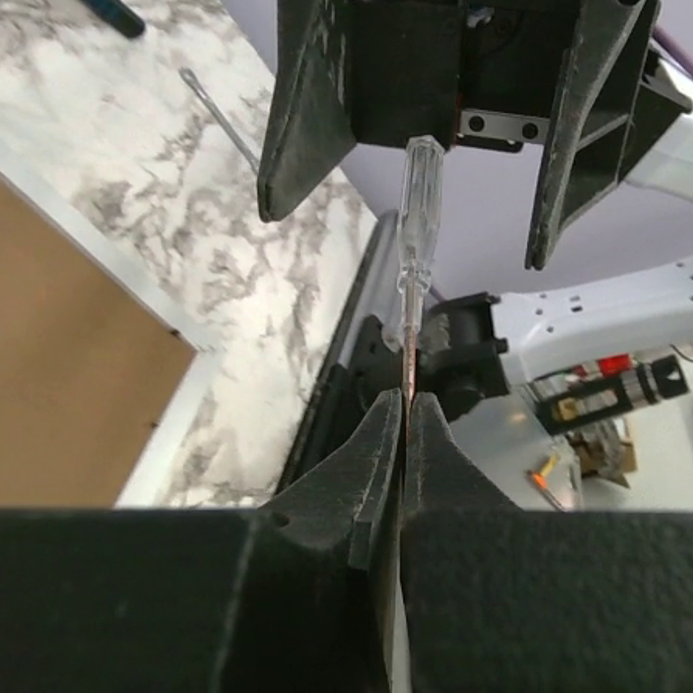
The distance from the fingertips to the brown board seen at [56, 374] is 23.4 cm.
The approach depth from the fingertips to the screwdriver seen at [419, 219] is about 6.5 cm.
